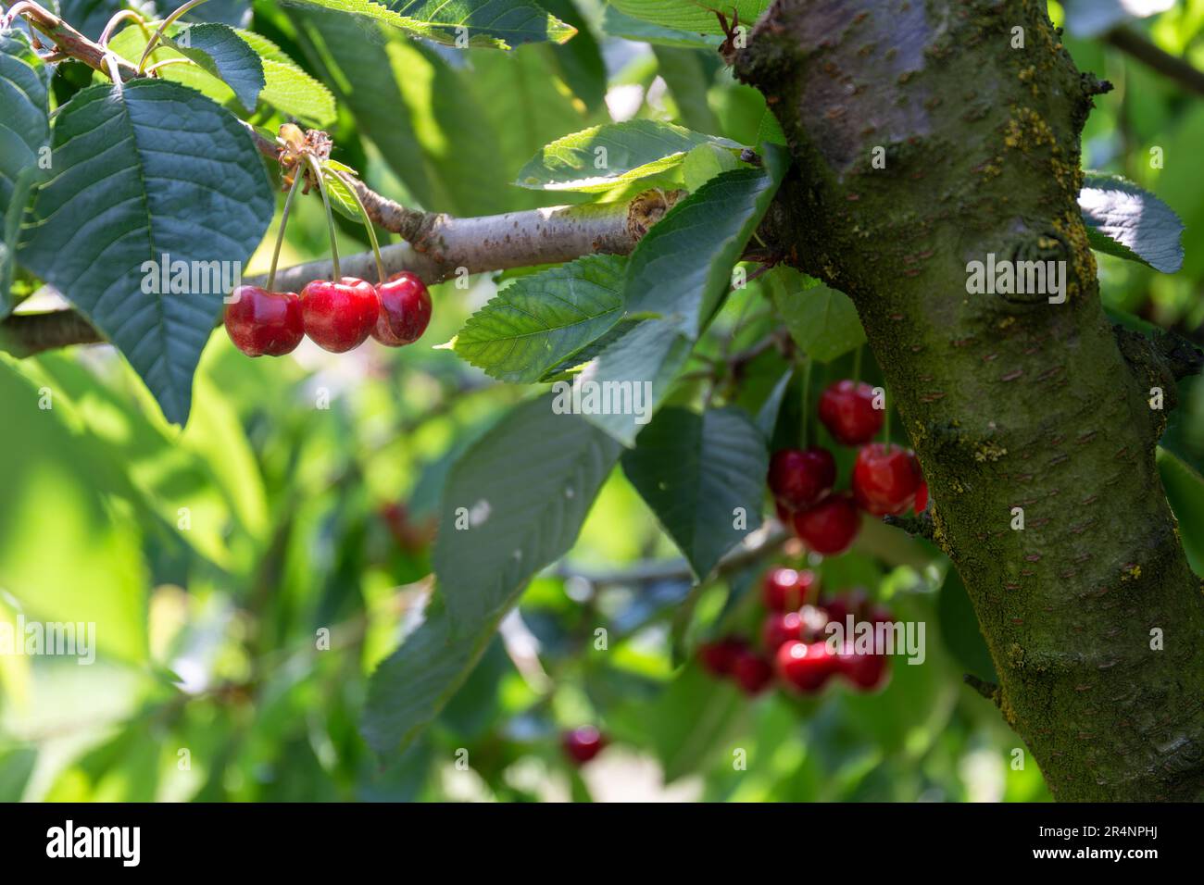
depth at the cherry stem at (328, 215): 46.5 cm
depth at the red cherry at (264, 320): 45.2 cm
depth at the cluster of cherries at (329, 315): 45.1 cm
